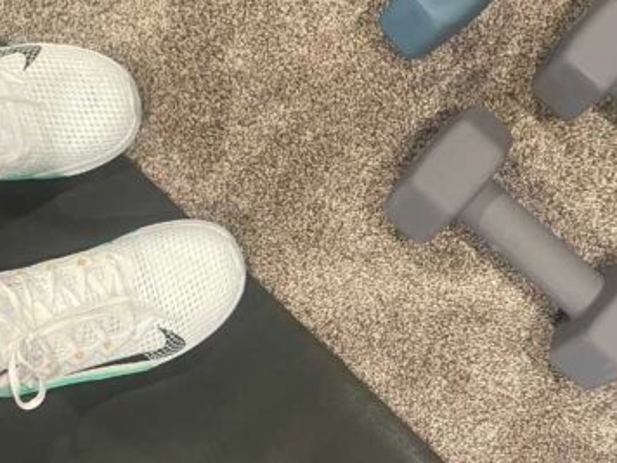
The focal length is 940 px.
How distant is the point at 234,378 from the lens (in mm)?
1024

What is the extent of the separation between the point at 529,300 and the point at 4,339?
0.54m

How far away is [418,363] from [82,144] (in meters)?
0.42

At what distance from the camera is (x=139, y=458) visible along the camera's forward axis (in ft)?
3.36

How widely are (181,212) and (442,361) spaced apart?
33cm

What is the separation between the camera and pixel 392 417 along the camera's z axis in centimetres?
102

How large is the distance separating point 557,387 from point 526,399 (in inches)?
1.4

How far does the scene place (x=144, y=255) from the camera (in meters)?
0.97

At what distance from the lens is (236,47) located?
102 cm

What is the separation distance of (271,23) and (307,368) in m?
0.38

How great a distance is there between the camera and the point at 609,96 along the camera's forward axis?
0.97m

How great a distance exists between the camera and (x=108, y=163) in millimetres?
1034

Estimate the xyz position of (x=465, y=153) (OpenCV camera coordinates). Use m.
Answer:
(0.15, -0.08, 0.90)

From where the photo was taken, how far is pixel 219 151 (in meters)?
1.03

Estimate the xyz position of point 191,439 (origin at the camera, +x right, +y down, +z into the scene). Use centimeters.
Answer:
(-13, 23, 102)

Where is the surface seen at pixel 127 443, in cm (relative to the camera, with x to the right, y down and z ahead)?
(-20, 23, 103)

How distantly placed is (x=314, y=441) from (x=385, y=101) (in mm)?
376

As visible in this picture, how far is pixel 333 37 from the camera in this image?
1.01 meters
